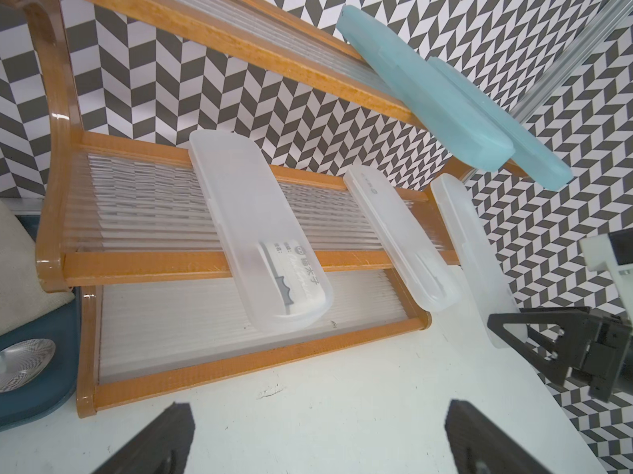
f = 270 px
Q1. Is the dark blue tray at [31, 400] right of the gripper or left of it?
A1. Left.

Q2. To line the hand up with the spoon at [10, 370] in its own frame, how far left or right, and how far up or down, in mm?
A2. Left 256 millimeters / down 100 millimeters.

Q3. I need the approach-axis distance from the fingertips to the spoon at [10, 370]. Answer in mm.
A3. 103 millimeters.

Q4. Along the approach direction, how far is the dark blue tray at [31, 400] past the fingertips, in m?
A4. 0.095 meters.

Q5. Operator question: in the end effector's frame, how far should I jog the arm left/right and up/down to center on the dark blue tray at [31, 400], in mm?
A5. Left 242 millimeters / down 126 millimeters.

